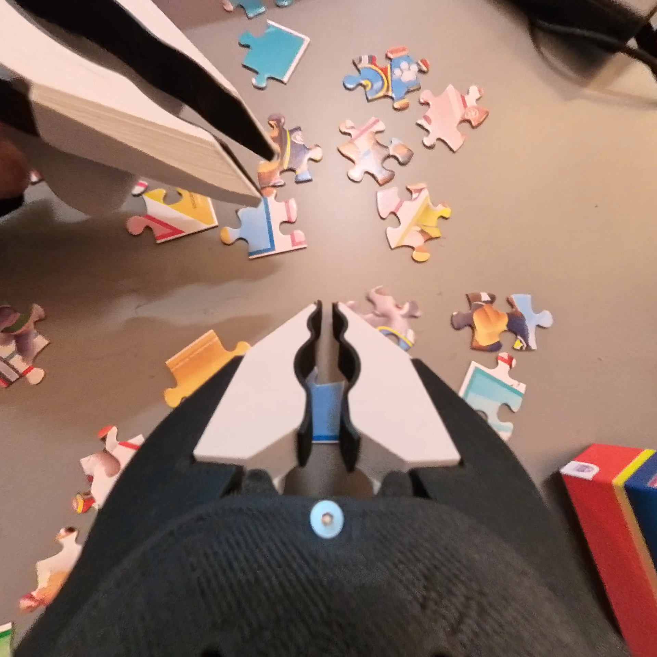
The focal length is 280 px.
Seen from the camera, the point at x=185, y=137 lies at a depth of nine centimetres.
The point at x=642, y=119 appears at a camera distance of nineteen centimetres.
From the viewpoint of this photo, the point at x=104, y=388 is fifteen centimetres away.
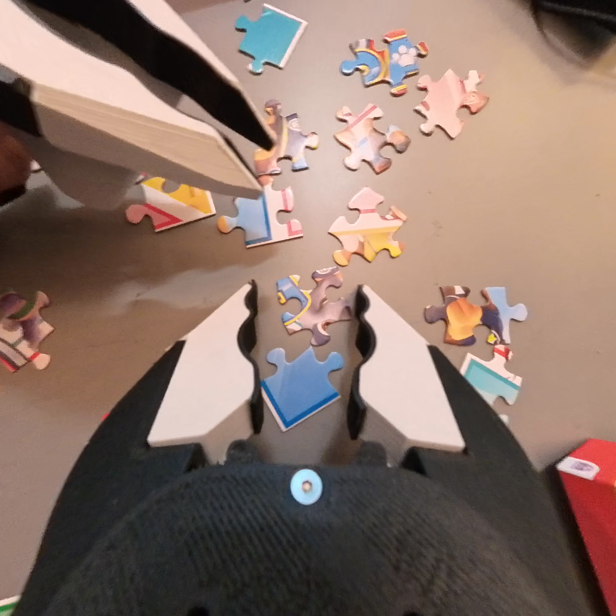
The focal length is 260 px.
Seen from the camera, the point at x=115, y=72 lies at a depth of seven centimetres.
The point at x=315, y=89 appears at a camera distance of seventeen centimetres.
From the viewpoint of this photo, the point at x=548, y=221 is sixteen centimetres away.
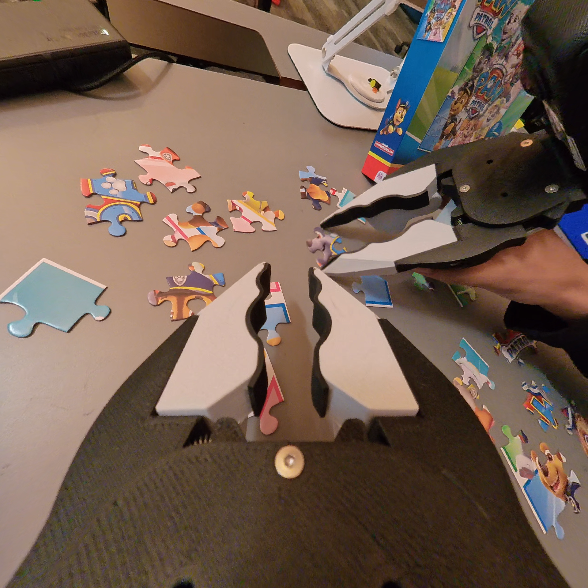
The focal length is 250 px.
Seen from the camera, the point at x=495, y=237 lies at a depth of fifteen centimetres.
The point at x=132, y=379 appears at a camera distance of seven centimetres.
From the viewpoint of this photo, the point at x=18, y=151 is seventeen centimetres away.
